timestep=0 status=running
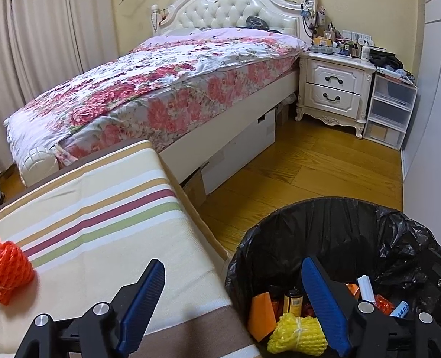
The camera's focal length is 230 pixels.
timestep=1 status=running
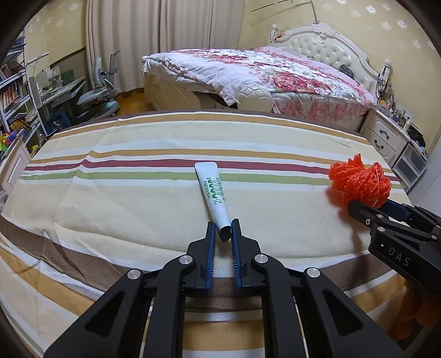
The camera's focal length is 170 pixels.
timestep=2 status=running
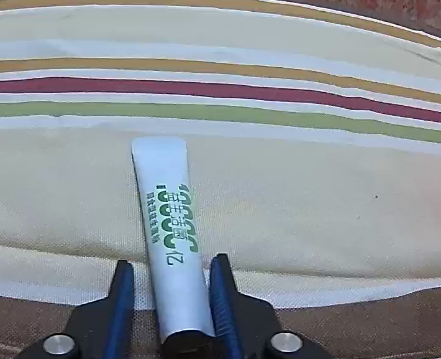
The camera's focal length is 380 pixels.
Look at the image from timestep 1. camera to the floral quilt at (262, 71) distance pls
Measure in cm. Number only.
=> 50.0
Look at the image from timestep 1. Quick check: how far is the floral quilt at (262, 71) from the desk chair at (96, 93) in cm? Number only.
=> 180.6
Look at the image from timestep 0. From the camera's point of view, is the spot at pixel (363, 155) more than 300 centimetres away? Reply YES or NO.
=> NO.
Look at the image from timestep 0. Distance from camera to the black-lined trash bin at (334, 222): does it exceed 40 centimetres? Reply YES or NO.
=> NO.
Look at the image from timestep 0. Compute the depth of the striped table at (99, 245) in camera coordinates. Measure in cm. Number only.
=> 17.3
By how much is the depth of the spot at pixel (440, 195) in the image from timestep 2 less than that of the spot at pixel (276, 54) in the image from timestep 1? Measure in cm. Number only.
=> 141.4
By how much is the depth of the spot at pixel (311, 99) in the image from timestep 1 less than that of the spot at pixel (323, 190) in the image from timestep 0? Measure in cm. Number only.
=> 54.2
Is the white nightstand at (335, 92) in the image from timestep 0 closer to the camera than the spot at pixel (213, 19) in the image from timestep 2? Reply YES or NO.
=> NO.
